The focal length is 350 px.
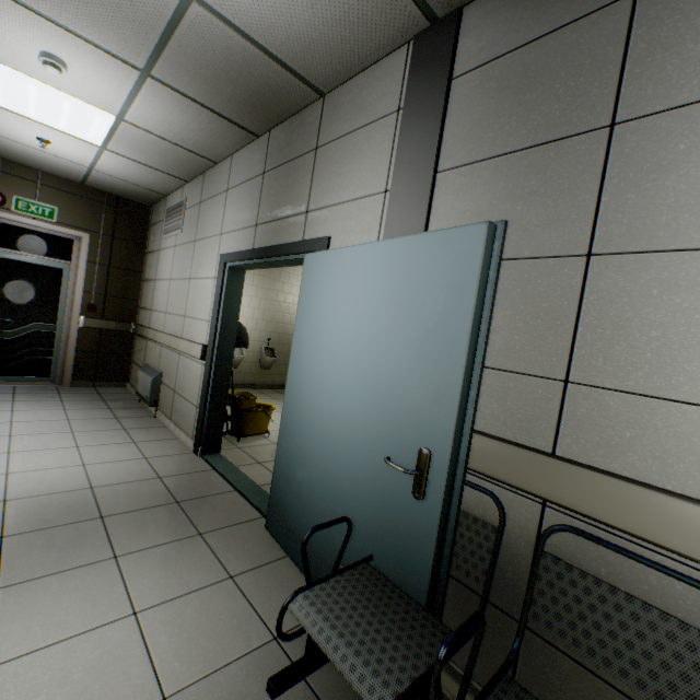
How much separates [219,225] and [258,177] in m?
0.89

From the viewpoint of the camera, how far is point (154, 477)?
315cm

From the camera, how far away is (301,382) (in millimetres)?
2383

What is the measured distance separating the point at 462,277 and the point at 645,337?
2.15ft

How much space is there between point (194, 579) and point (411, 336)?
1.86 metres

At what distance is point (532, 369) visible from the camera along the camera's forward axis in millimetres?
1438

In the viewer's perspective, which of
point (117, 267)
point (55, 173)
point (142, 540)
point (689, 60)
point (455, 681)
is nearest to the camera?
point (689, 60)

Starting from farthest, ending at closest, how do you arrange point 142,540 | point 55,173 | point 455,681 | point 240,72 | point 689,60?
point 55,173 → point 240,72 → point 142,540 → point 455,681 → point 689,60

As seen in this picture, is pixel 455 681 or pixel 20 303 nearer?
pixel 455 681

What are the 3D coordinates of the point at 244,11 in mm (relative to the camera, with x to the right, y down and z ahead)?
(-614, -1968, 2035)

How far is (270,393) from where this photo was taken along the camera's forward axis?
7914mm

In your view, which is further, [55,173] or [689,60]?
[55,173]

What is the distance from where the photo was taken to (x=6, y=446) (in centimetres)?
331

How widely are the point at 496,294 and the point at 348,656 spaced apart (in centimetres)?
149

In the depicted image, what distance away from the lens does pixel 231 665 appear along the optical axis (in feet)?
5.07

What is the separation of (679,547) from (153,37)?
3763 millimetres

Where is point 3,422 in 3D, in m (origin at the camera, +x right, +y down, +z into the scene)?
(-3.83, 0.81, 3.88)

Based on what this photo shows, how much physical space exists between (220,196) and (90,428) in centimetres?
310

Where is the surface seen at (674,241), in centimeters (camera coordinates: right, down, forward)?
(107, -36, 116)

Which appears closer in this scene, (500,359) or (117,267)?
(500,359)

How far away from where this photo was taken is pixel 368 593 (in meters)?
1.46

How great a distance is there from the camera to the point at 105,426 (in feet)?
14.0

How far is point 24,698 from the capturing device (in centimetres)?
130
